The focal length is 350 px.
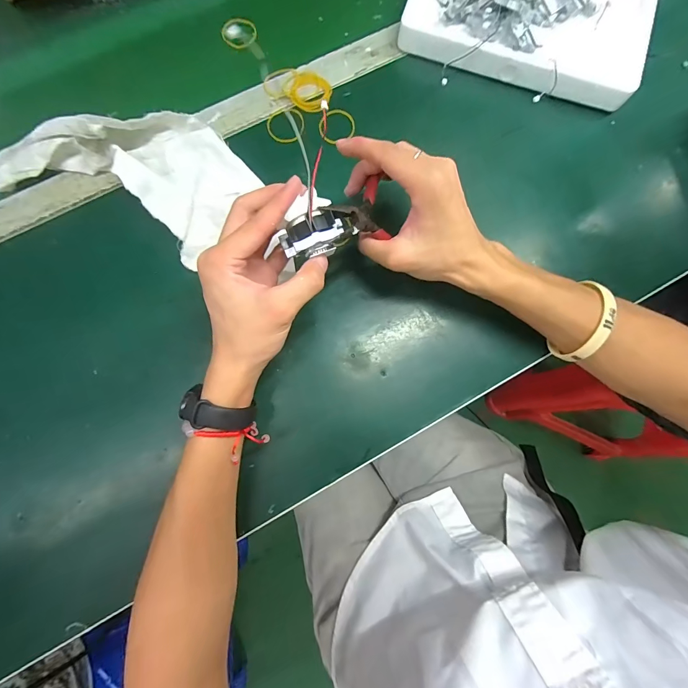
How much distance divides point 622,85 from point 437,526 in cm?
51.8

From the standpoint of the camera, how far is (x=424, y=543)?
41.2 cm

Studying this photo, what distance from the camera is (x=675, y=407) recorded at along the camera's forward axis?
0.974 feet

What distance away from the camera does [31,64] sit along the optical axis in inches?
15.88

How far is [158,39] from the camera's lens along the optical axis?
1.371ft

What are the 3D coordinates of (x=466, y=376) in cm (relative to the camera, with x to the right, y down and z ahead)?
(11.6, 3.1, 33.0)

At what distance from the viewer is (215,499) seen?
0.849 ft

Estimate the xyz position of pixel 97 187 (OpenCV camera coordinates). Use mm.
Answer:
(-249, -158, 346)

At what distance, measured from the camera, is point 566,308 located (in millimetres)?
285

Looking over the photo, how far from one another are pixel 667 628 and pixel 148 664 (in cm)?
32.8

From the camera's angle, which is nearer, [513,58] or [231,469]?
[231,469]

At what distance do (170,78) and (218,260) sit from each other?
1.239 ft

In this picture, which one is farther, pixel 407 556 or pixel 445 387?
pixel 407 556

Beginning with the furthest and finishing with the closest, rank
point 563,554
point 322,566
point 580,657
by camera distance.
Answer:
point 322,566 > point 563,554 > point 580,657

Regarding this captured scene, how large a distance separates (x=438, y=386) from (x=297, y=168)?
27.1 centimetres

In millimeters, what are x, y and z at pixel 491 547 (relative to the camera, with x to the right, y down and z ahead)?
(158, 218, 376)

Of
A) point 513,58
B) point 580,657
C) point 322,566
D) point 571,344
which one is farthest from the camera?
point 322,566

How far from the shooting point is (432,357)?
13.07 inches

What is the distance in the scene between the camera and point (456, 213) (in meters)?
0.27

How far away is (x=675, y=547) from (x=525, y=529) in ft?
0.60

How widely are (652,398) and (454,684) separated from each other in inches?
10.81

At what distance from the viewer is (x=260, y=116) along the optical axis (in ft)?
1.19

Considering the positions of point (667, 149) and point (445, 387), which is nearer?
point (445, 387)
